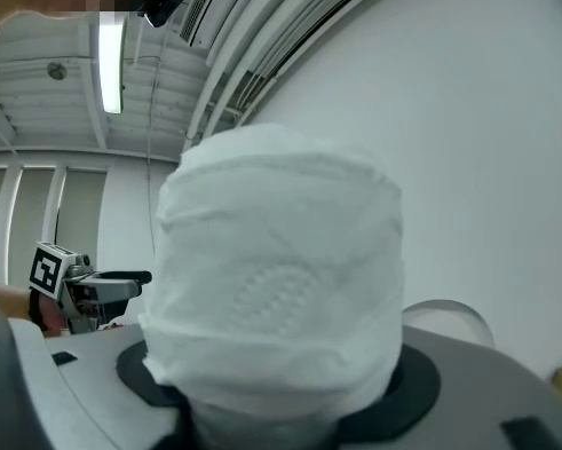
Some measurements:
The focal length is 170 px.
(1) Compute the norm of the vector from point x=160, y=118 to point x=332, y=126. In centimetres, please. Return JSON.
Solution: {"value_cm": 218}
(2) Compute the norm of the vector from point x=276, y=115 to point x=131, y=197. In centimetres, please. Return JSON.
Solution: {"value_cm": 229}
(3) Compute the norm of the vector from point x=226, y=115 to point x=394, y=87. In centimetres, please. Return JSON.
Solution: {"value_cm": 194}
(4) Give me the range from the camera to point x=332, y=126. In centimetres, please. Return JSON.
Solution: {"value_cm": 81}
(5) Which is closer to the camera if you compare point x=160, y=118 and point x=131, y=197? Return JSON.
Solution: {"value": "point x=160, y=118"}
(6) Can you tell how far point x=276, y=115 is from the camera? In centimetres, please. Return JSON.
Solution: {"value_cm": 122}
